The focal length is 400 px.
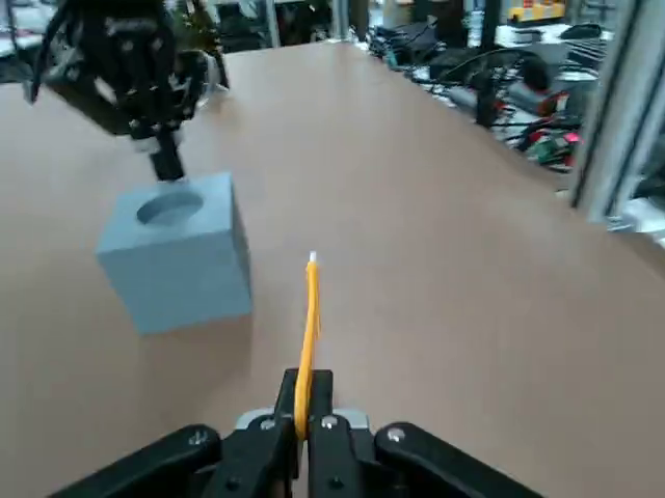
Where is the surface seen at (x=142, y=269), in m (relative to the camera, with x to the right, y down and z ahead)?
(-0.129, 0.013, 0.271)

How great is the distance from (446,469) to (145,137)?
30.8 centimetres

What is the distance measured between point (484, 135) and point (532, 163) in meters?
0.106

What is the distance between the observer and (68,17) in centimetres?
26.1

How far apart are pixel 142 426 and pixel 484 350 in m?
0.225

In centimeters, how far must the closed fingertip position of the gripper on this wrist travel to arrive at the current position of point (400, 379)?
11.8

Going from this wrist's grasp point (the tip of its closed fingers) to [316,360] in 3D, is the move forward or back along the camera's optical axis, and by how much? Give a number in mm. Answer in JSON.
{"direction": "forward", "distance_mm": 121}

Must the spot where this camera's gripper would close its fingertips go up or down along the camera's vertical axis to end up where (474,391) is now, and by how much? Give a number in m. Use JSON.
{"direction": "down", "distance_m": 0.032}

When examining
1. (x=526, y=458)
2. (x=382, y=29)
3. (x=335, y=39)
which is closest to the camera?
(x=526, y=458)

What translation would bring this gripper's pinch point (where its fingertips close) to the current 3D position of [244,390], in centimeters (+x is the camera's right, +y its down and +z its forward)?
(-4.9, 3.7, 10.5)

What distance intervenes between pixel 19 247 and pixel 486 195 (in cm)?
50.9

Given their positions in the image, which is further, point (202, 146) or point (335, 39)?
point (335, 39)

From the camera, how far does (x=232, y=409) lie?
0.250m

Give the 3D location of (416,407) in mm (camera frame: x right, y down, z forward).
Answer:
(50, 94, 241)

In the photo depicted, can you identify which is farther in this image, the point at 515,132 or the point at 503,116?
the point at 503,116

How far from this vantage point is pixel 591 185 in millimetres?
360

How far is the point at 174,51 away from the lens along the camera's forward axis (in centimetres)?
31.4

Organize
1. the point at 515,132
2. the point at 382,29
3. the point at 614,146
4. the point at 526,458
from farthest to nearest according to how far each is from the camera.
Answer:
the point at 382,29 → the point at 515,132 → the point at 614,146 → the point at 526,458

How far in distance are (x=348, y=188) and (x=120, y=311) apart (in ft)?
0.890

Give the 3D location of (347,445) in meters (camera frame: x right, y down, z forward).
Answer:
(0.003, 0.048, 0.098)

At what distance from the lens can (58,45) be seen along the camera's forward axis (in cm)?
27.0

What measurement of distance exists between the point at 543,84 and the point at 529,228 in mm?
397

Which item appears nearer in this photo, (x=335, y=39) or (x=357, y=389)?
(x=357, y=389)

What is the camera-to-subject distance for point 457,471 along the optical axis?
0.292ft

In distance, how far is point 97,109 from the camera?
278mm

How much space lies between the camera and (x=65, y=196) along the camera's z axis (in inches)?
20.73

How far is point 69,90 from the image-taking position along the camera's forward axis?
26.4 cm
